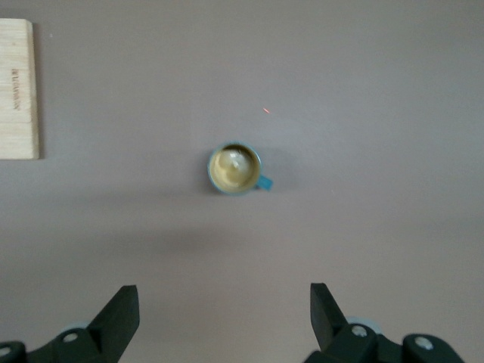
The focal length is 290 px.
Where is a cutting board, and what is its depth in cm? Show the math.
Position in the image: (19, 128)
Edges: (19, 19), (19, 159)
Apparent span = 159 − 19 = 140 px
Real span ≈ 24.0 cm
Distance = focal length × real span ÷ apparent span = 290 × 24.0 ÷ 140 = 49.7 cm
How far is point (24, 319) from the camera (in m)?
0.55
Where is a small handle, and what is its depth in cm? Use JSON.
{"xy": [265, 183], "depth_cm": 52.9}
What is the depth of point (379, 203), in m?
0.55
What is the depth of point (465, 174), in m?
0.55
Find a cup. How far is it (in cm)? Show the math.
Position in the image: (234, 166)
Edges: (212, 184), (260, 159)
Apparent span = √((260 − 212)² + (184 − 159)²) = 54 px
Real span ≈ 9.4 cm
Distance = focal length × real span ÷ apparent span = 290 × 9.4 ÷ 54 = 50.5 cm
